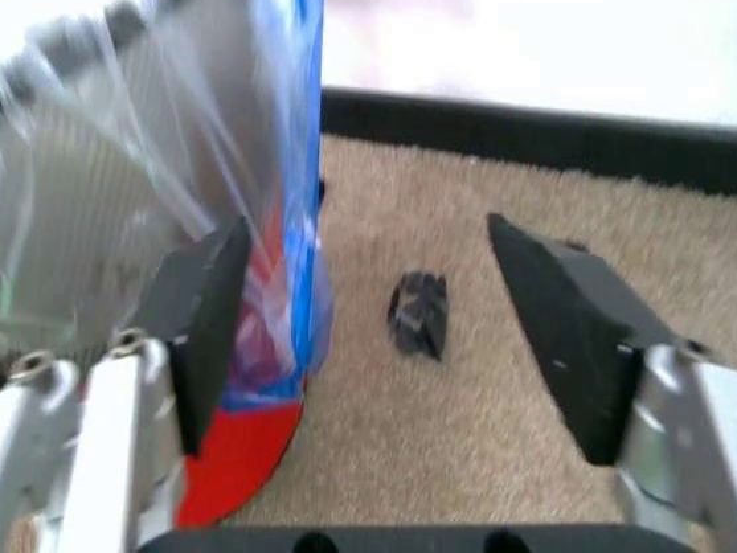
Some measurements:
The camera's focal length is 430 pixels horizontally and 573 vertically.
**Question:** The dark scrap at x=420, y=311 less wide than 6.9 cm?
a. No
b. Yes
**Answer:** b.

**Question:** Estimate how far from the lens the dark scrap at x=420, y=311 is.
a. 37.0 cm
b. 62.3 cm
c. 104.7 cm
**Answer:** a.

